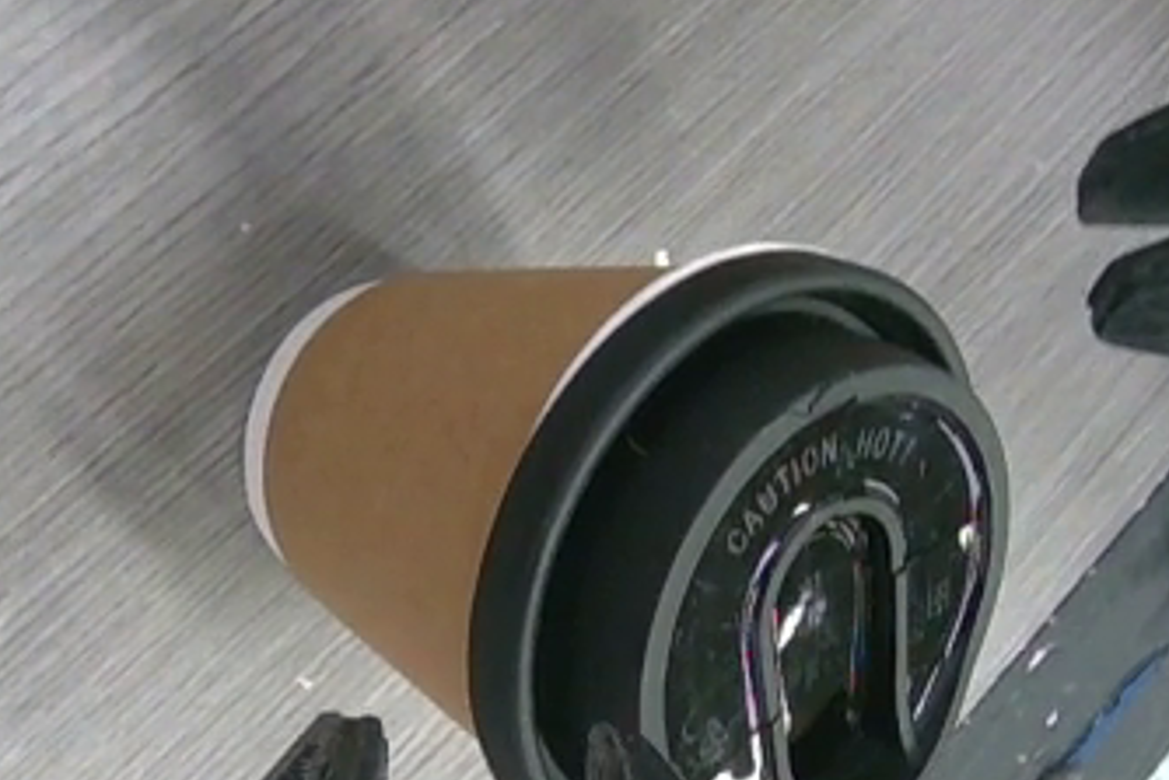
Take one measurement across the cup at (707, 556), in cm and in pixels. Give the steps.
Real size: about 11.2 cm
Opposite edges: (278, 556), (1002, 556)
Size in pixels = 1002 - 278 = 724 px
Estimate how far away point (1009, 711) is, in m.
0.426
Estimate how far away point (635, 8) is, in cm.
26.6
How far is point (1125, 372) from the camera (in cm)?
41.3
